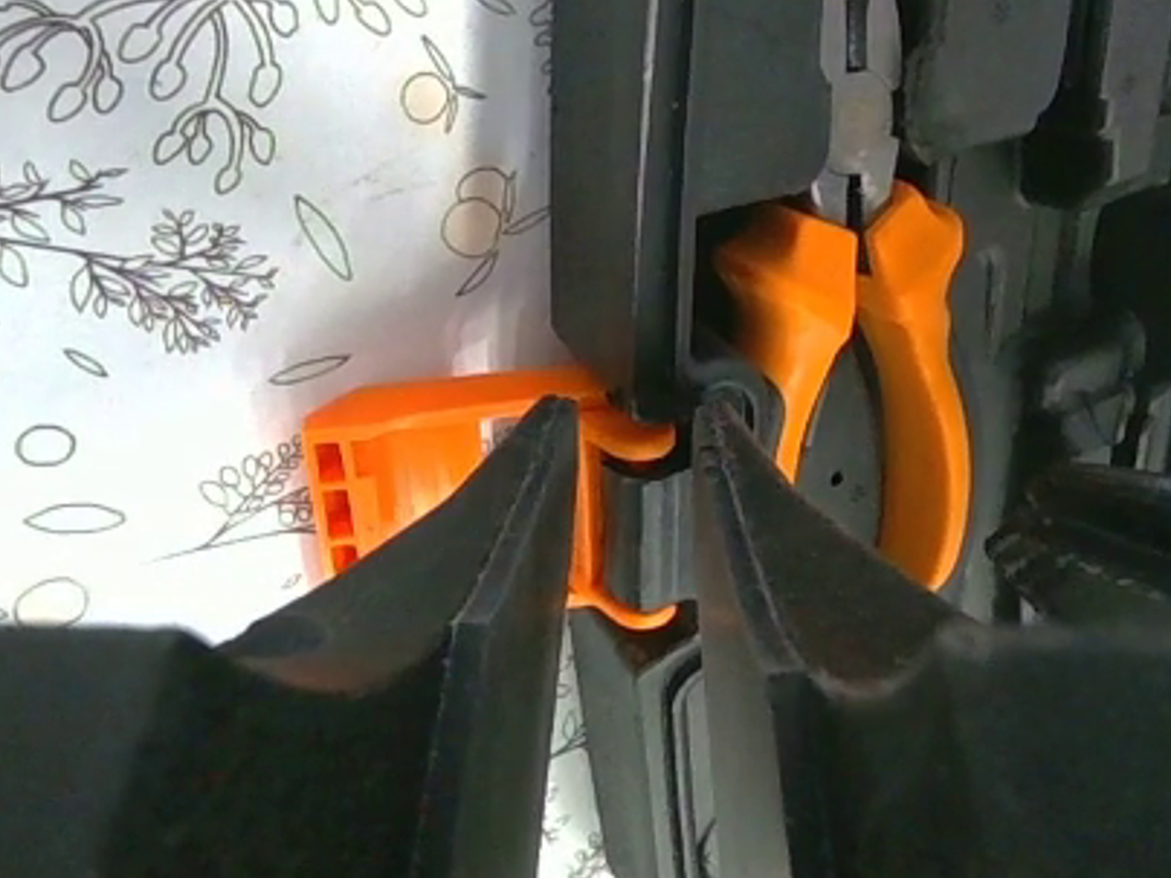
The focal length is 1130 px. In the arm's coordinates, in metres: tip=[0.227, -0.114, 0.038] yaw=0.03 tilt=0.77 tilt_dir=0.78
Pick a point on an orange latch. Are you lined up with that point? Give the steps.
Orange latch: pixel (404, 479)
Spot straight below the gripper: (627, 418)
Error right in the image ≈ -0.024 m
Error up in the image ≈ -0.010 m
Image right, in the arm's axes = (cos(yaw), sin(yaw)) = (cos(0.03), sin(0.03)) = (1.000, 0.030)
Image up, in the arm's axes = (-sin(yaw), cos(yaw)) = (-0.030, 1.000)
Move = error right · image right + error up · image up = -0.024 · (1.000, 0.030) + (-0.010) · (-0.030, 1.000) = (-0.024, -0.011) m
Goal = tip + move = (0.227, -0.114) + (-0.024, -0.011) = (0.203, -0.125) m
Distance to move = √((-0.024)² + (-0.011)²) = 0.026 m
Lined up (within 0.02 m)? 0.026 ≥ 0.02, so no
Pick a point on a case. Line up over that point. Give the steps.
Case: pixel (1114, 1)
Spot straight below the gripper: (627, 418)
Error right in the image ≈ 0.096 m
Error up in the image ≈ 0.046 m
Image right, in the arm's axes = (cos(yaw), sin(yaw)) = (cos(0.03), sin(0.03)) = (1.000, 0.030)
Image up, in the arm's axes = (-sin(yaw), cos(yaw)) = (-0.030, 1.000)
Move = error right · image right + error up · image up = 0.096 · (1.000, 0.030) + 0.046 · (-0.030, 1.000) = (0.095, 0.049) m
Goal = tip + move = (0.227, -0.114) + (0.095, 0.049) = (0.322, -0.065) m
Distance to move = √(0.095² + 0.049²) = 0.107 m
Already lined up (within 0.02 m)? 0.107 ≥ 0.02, so no
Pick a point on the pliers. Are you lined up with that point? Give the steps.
Pliers: pixel (868, 320)
Spot straight below the gripper: (627, 418)
Error right in the image ≈ 0.050 m
Error up in the image ≈ -0.001 m
Image right, in the arm's axes = (cos(yaw), sin(yaw)) = (cos(0.03), sin(0.03)) = (1.000, 0.030)
Image up, in the arm's axes = (-sin(yaw), cos(yaw)) = (-0.030, 1.000)
Move = error right · image right + error up · image up = 0.050 · (1.000, 0.030) + (-0.001) · (-0.030, 1.000) = (0.050, 0.001) m
Goal = tip + move = (0.227, -0.114) + (0.050, 0.001) = (0.277, -0.113) m
Distance to move = √(0.050² + 0.001²) = 0.050 m
Lined up (within 0.02 m)? 0.050 ≥ 0.02, so no
